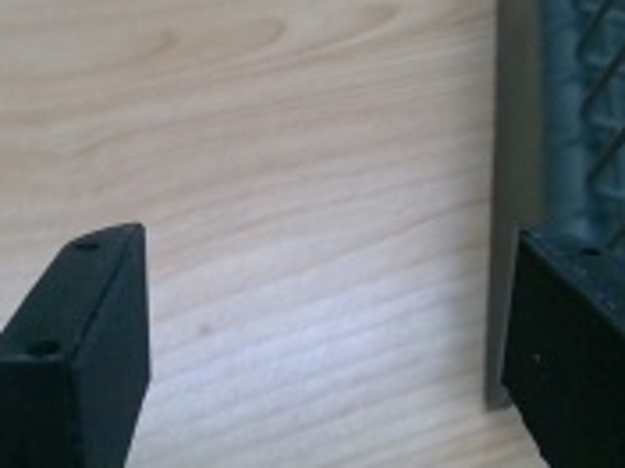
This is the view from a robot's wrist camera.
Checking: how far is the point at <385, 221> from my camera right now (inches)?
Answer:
That's 9.6in.
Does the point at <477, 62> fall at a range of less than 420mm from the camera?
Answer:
yes
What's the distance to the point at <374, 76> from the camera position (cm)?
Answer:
The depth is 28.4cm.
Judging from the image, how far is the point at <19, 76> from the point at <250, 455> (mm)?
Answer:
They're about 142mm apart.
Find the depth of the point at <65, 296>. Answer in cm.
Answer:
Looks like 7.8cm.
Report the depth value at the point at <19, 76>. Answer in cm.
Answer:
Roughly 24.3cm.
